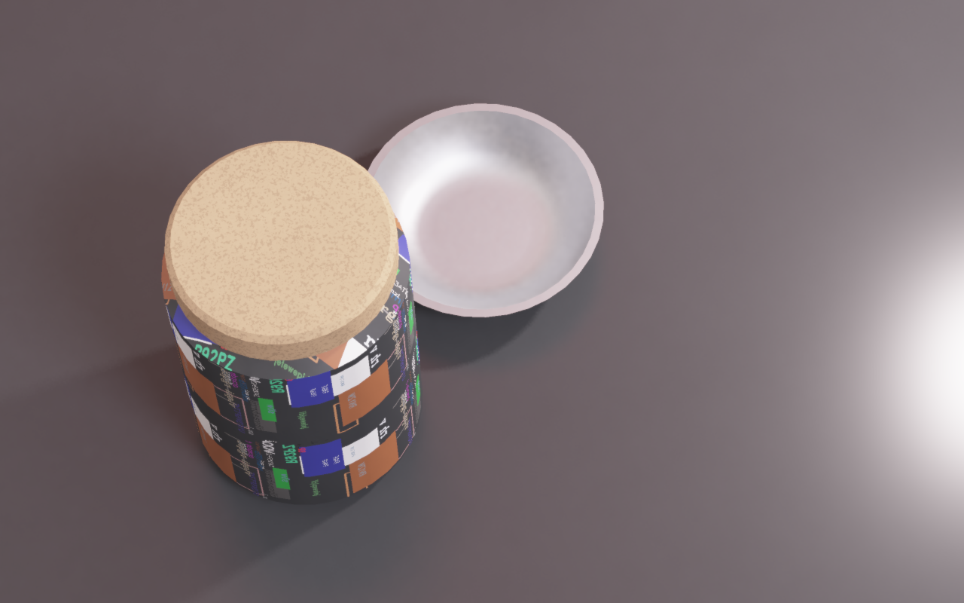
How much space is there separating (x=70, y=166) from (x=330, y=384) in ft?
0.639

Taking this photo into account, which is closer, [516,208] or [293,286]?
[293,286]

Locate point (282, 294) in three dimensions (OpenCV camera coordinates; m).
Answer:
(-0.062, -0.002, 0.902)

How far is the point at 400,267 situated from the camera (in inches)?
36.43

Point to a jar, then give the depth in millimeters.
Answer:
(294, 321), 898 millimeters

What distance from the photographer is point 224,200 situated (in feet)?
3.014

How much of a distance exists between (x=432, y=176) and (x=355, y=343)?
15.5 centimetres

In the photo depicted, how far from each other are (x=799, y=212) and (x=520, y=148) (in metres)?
0.103

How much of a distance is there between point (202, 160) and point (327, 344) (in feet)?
0.605

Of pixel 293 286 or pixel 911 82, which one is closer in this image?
pixel 293 286

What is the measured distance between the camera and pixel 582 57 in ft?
3.557

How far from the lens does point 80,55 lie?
109.0 cm

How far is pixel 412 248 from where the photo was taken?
1043mm

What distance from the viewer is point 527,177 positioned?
1.055m

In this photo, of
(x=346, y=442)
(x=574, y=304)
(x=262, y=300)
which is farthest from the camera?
(x=574, y=304)

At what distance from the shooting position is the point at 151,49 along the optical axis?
3.578 ft

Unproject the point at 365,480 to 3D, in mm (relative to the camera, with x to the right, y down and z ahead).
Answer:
(-40, 61, 993)

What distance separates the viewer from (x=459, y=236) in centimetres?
104.6
